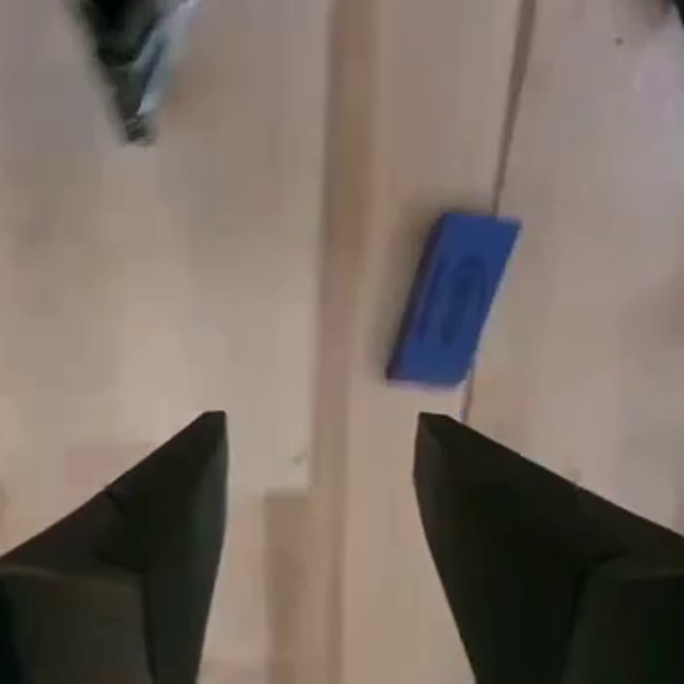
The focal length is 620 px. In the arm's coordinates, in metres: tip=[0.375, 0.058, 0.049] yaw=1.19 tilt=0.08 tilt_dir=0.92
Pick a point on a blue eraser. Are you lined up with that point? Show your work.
Blue eraser: pixel (449, 297)
Spot straight below the gripper: (300, 330)
Error right in the picture ≈ 0.037 m
Error up in the picture ≈ 0.010 m
Picture right, in the arm's axes = (cos(yaw), sin(yaw)) = (cos(1.19), sin(1.19)) = (0.372, 0.928)
Picture up, in the arm's axes = (-sin(yaw), cos(yaw)) = (-0.928, 0.372)
Move = error right · picture right + error up · picture up = 0.037 · (0.372, 0.928) + 0.010 · (-0.928, 0.372) = (0.004, 0.038) m
New position = tip + move = (0.375, 0.058) + (0.004, 0.038) = (0.379, 0.096) m
Length of the move = √(0.004² + 0.038²) = 0.038 m
Lined up (within 0.02 m)? 0.038 ≥ 0.02, so no
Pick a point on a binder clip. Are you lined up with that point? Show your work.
Binder clip: pixel (126, 61)
Spot straight below the gripper: (300, 330)
Error right in the picture ≈ -0.035 m
Error up in the picture ≈ 0.063 m
Picture right, in the arm's axes = (cos(yaw), sin(yaw)) = (cos(1.19), sin(1.19)) = (0.372, 0.928)
Picture up, in the arm's axes = (-sin(yaw), cos(yaw)) = (-0.928, 0.372)
Move = error right · picture right + error up · picture up = -0.035 · (0.372, 0.928) + 0.063 · (-0.928, 0.372) = (-0.071, -0.009) m
New position = tip + move = (0.375, 0.058) + (-0.071, -0.009) = (0.304, 0.049) m
Length of the move = √((-0.071)² + (-0.009)²) = 0.072 m
Lined up (within 0.02 m)? 0.072 ≥ 0.02, so no
